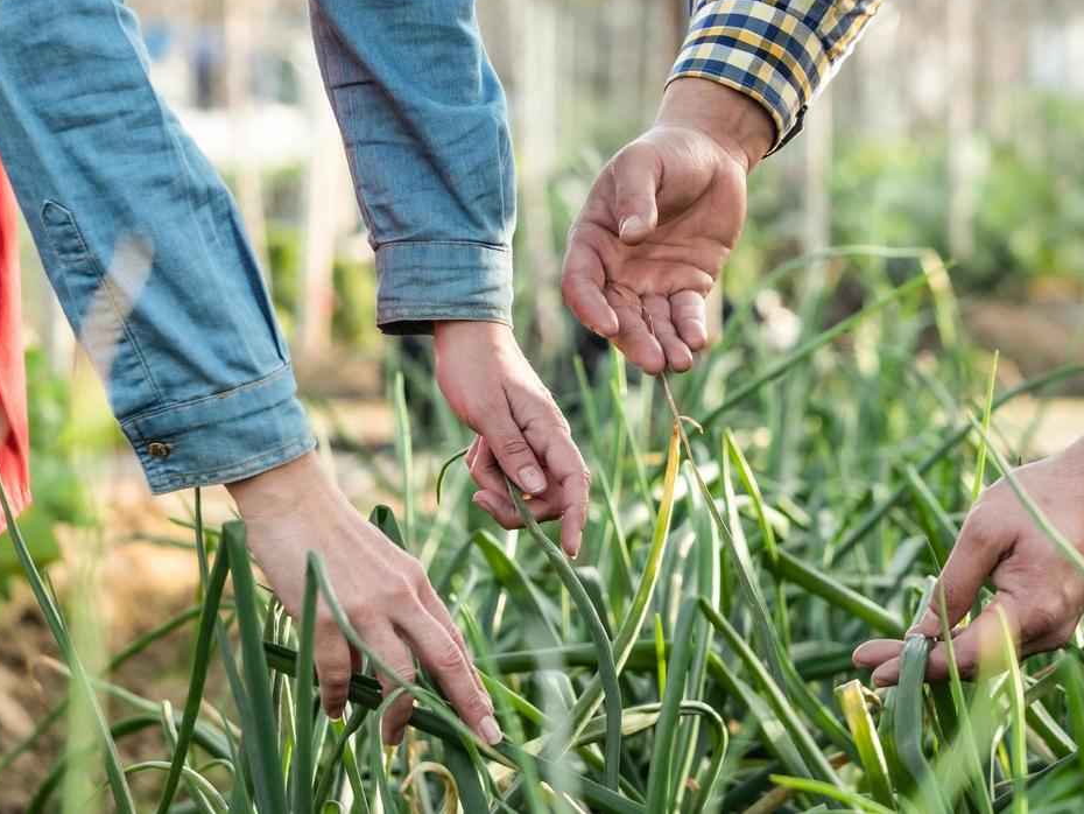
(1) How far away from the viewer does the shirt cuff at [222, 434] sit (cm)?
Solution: Depth: 143.6 cm.
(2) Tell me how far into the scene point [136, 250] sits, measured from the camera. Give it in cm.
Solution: Close to 142.0 cm.
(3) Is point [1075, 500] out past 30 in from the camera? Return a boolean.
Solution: true
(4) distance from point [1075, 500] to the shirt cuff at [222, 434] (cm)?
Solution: ~56.2 cm
